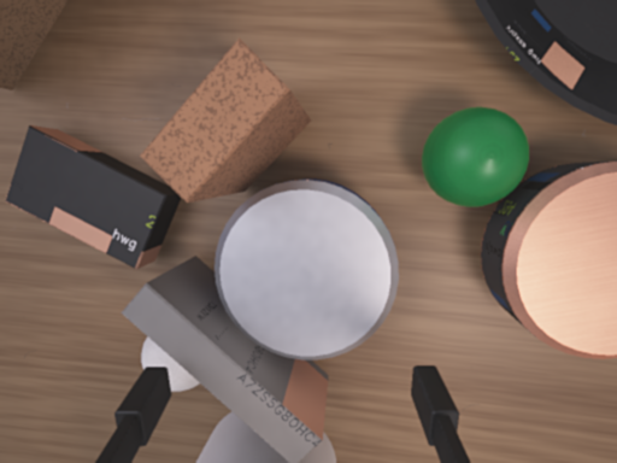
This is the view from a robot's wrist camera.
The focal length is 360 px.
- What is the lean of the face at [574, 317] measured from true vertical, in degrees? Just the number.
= 90
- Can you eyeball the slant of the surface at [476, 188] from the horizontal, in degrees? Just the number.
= 39
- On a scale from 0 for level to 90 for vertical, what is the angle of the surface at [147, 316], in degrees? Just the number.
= 0
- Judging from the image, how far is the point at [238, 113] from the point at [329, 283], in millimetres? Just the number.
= 83
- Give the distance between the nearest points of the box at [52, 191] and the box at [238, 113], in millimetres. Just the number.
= 25
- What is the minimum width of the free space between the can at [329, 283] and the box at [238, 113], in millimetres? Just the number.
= 8
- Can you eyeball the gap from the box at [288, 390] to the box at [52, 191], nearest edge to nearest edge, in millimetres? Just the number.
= 15
